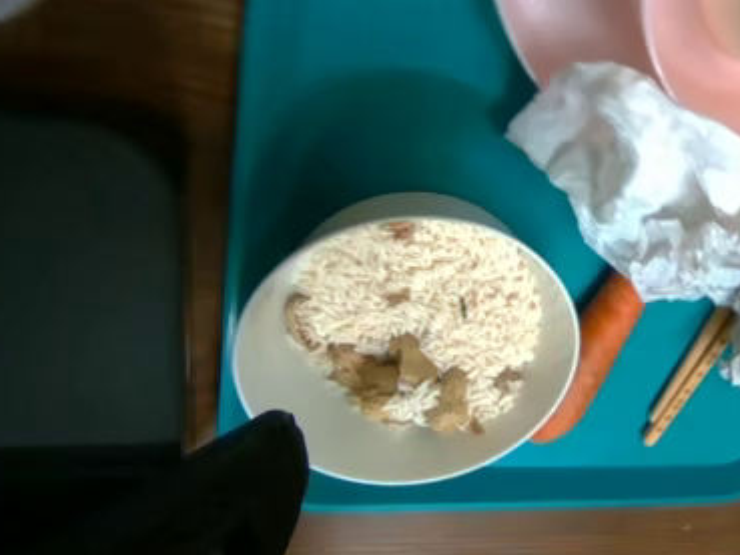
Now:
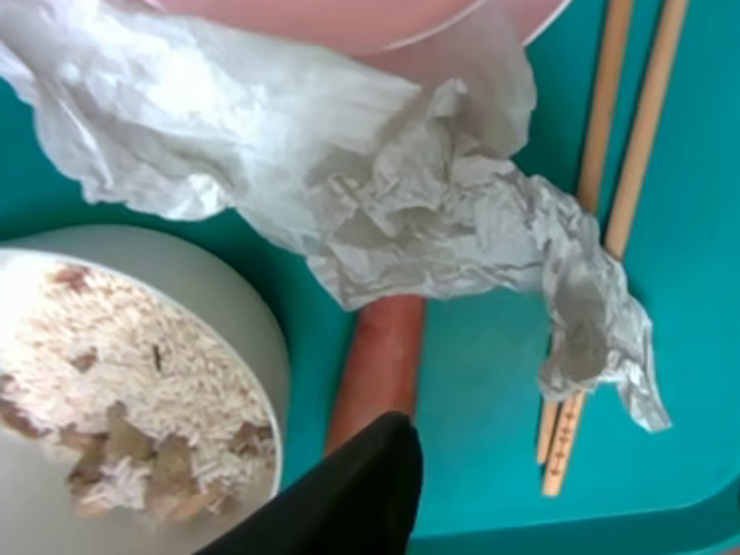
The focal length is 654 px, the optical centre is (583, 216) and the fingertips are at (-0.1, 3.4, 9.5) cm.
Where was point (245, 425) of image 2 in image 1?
[506, 369]
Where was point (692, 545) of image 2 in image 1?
[720, 492]
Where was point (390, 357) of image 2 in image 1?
[619, 334]
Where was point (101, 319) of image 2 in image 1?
[419, 268]
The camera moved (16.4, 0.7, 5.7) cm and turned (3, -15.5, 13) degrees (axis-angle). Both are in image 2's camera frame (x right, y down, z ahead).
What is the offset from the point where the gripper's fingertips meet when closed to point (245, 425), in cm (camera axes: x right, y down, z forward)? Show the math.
In image 1: (506, 369)
Lens distortion: small
With the camera's turn undone = (506, 369) rotated by (-3, 15.5, -13) degrees = (724, 401)
Disparity in x = 724 - 245 = 479 px
Pixels from centre = 724 - 583 = 141 px
Depth = (focal length · move right - pixels from centre · move ahead) / disparity = (654 · 16.4 - 141 · 5.7) / 479 = (10725.6 - 803.7) / 479 = 9921.9 / 479 = 20.7 cm
Right of the camera = (x - centre x) · depth / focal length = (245 - 583) · 20.7 / 654 = -10.7 cm
Down from the camera = (y - centre y) · depth / focal length = (425 - 216) · 20.7 / 654 = 6.6 cm
Offset = (right, down, depth) - fingertips = (-10.7, 6.6, 20.7) - (-0.1, 3.4, 9.5) = (-10.6, 3.2, 11.2) cm
Is that point where the fingertips would close? no
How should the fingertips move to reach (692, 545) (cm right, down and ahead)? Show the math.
In image 1: (720, 492)
Lens distortion: small
With the camera's turn undone = (720, 492) rotated by (-3, 15.5, -13) degrees = (1001, 503)
Disparity in x = 1001 - 692 = 309 px
Pixels from centre = 1001 - 583 = 418 px
Depth = (focal length · move right - pixels from centre · move ahead) / disparity = (654 · 16.4 - 418 · 5.7) / 309 = (10725.6 - 2382.6) / 309 = 8343 / 309 = 27.0 cm
Right of the camera ≈ 4.5 cm
Down from the camera ≈ 13.8 cm
Offset = (right, down, depth) - fingertips = (4.5, 13.8, 27.0) - (-0.1, 3.4, 9.5) = (4.6, 10.4, 17.5) cm
Is that point where the fingertips would close? no
